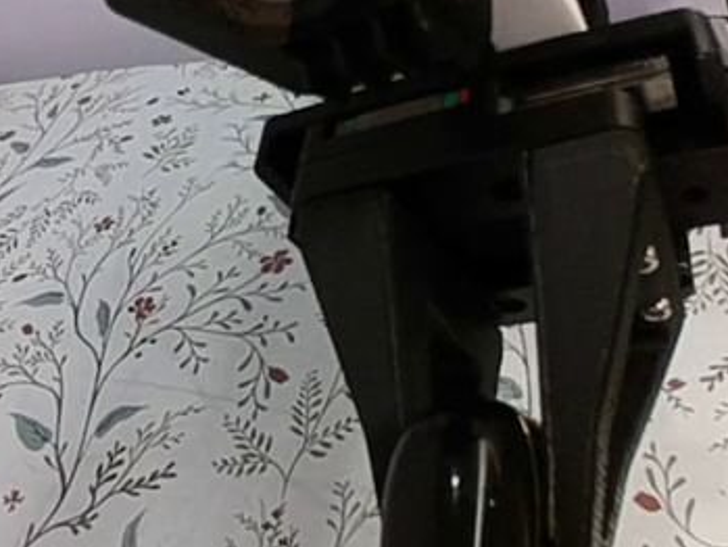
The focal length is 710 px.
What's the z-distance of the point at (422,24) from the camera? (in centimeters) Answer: About 9.1 cm.
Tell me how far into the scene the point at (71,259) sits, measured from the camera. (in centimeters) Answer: About 40.3 cm.
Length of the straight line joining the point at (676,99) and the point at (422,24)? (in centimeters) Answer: About 6.0 cm.
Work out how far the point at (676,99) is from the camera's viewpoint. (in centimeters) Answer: About 12.2 cm.
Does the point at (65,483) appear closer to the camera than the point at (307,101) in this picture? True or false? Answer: True.
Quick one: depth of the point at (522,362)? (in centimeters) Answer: About 30.9 cm.
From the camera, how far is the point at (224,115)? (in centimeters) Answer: About 51.4 cm.
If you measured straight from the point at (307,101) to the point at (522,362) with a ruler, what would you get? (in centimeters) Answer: About 28.1 cm.
